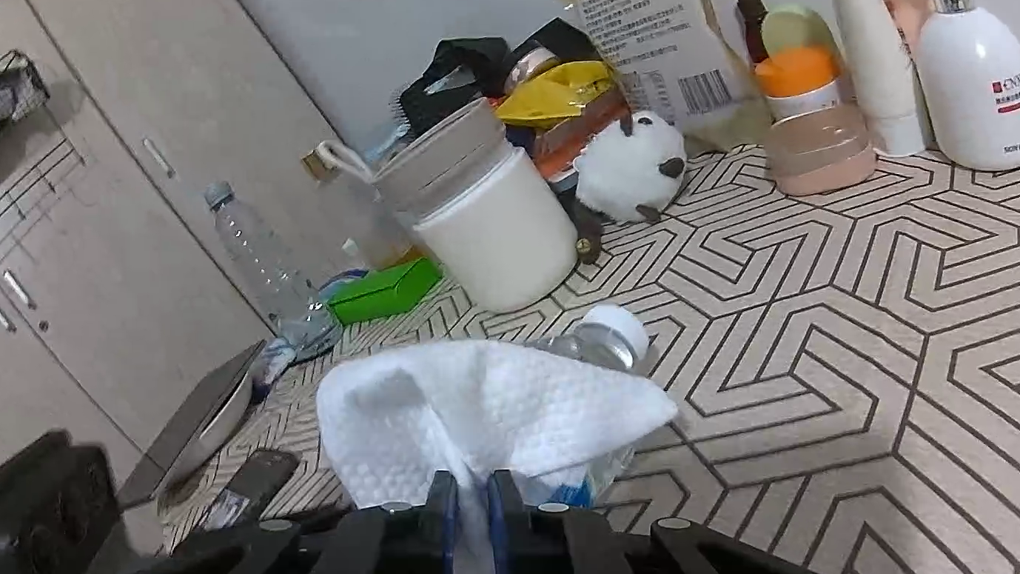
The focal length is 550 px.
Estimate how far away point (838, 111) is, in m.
0.26
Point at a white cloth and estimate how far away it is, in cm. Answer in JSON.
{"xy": [468, 409], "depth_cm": 15.2}
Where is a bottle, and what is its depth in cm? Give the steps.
Position in the image: (300, 319)
Edge pixels: (246, 282), (289, 252)
Span in pixels = sqrt((289 - 246)^2 + (282 - 252)^2) = 52 px
Real span ≈ 5.5 cm
Distance from the camera = focal length * real span / span in pixels = 550 * 5.5 / 52 = 58.2 cm
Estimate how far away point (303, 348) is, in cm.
57.4
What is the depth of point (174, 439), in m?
0.57
